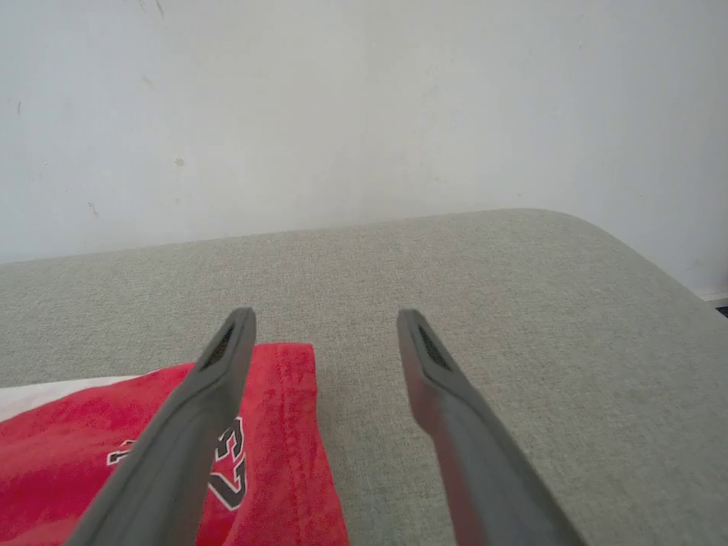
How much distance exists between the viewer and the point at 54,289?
0.986 ft

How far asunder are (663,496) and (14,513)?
269 mm

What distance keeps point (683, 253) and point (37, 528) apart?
82.4 cm

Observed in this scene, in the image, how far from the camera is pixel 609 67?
443 millimetres

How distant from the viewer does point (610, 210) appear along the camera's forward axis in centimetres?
56.3

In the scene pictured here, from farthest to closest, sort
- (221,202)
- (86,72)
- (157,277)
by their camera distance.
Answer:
(221,202) → (86,72) → (157,277)

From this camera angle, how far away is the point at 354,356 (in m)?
0.230

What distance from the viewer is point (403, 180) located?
1.596 feet

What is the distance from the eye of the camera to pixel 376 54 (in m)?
0.395

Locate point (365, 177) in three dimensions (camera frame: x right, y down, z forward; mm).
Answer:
(1, -121, 477)

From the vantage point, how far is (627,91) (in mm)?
463

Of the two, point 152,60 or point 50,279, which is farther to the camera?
point 152,60

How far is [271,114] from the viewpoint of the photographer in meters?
0.412

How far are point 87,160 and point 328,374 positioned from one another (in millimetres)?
402

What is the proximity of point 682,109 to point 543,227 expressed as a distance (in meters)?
0.298

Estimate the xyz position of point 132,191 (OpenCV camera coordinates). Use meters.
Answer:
(-0.285, -0.101, 0.436)

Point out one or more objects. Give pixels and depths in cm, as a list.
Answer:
- pale wall (299, 114): 41.7 cm

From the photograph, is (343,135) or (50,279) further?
(343,135)
